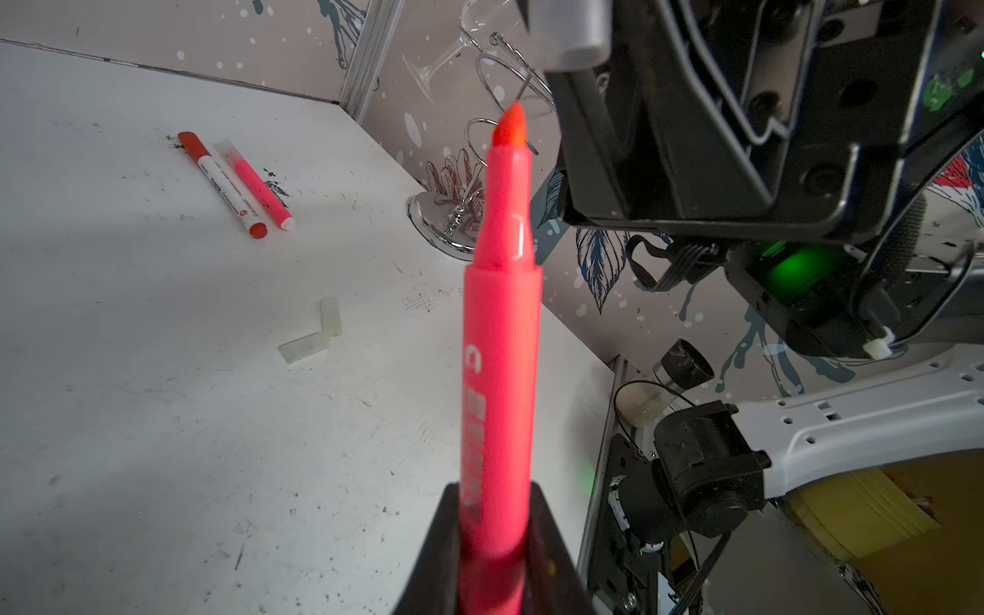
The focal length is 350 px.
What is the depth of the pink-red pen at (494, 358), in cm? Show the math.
Physical span ≈ 1.4 cm
Edges: (462, 358), (538, 359)
Span in the image = √((538 - 462)² + (359 - 358)²) = 76 px
Depth = focal length × physical span / span in the image = 350 × 1.4 / 76 = 6.4 cm
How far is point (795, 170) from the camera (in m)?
0.09
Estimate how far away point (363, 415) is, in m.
0.29
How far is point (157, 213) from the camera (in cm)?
30.3
